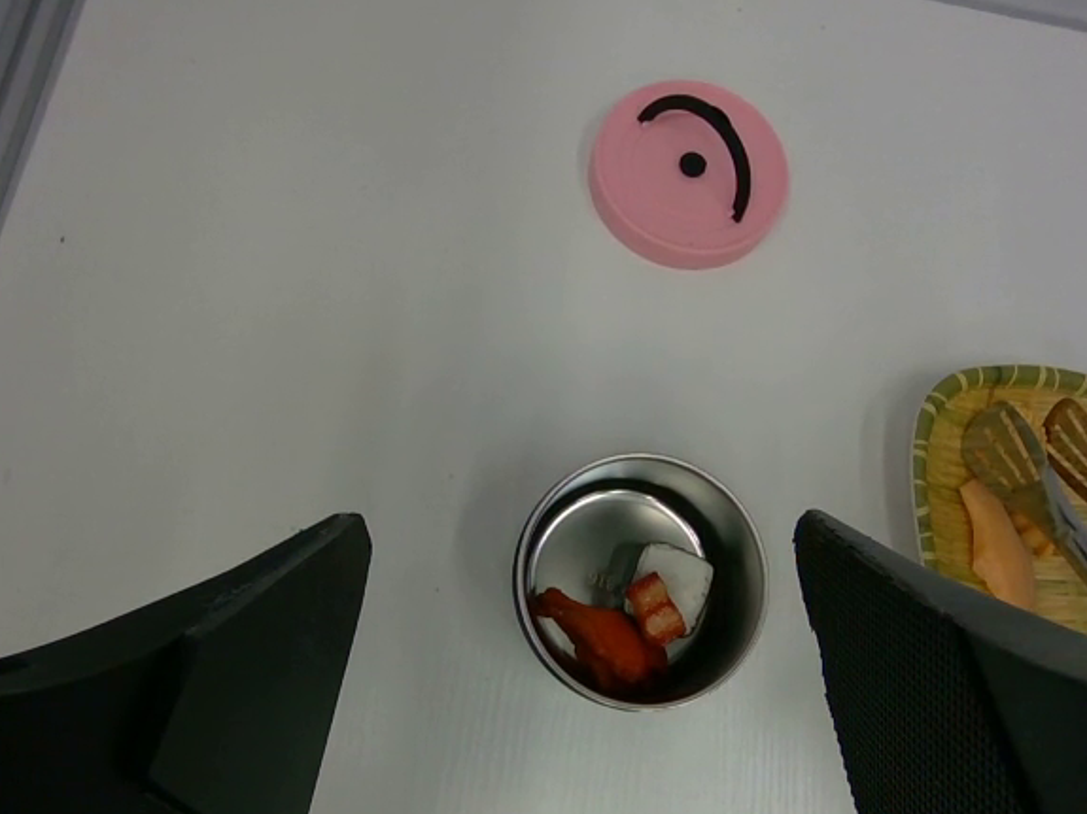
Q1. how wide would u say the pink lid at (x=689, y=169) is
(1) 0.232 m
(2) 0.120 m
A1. 2

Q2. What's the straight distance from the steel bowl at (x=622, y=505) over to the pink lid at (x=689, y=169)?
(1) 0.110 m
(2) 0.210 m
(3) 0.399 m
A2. 2

